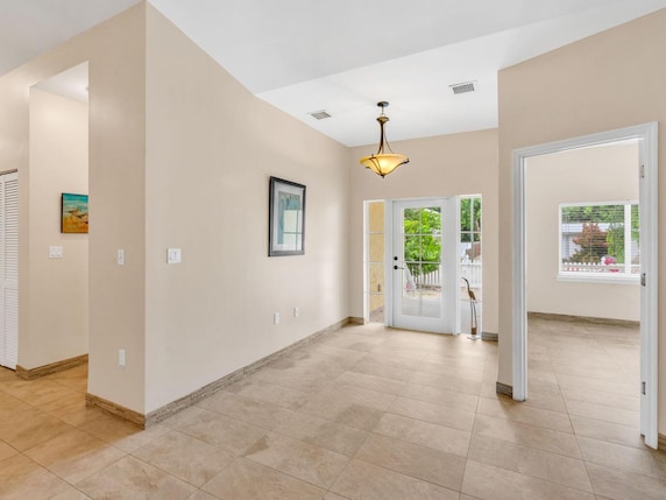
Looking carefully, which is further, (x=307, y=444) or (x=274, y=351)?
(x=274, y=351)

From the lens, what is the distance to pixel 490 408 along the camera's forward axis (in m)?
2.97

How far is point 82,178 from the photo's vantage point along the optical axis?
380 cm

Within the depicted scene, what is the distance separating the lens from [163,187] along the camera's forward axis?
8.79 ft

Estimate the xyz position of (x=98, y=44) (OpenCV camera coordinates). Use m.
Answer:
(-1.87, -1.63, 2.80)

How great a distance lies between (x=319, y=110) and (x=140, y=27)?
2096 mm

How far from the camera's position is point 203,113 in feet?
10.0

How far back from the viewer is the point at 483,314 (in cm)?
508

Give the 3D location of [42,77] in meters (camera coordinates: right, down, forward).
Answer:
(-2.67, -1.58, 3.20)

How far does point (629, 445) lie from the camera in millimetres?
2451

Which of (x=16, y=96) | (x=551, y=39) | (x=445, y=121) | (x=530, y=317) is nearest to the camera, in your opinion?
(x=551, y=39)

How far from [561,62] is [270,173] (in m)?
2.80

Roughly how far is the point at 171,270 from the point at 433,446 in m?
2.25

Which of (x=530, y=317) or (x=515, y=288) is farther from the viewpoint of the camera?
(x=530, y=317)

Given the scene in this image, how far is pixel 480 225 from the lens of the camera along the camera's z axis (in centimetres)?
522

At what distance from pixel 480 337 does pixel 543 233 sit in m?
2.53

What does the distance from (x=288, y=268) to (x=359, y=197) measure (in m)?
2.10

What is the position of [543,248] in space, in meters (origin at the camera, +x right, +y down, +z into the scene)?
(3.62, -0.02, 6.40)

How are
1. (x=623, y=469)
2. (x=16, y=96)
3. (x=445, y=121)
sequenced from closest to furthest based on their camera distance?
(x=623, y=469) < (x=16, y=96) < (x=445, y=121)

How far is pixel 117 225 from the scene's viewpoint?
2.69 m

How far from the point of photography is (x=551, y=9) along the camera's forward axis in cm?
246

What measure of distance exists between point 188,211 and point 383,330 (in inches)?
141

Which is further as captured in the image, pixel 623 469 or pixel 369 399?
pixel 369 399
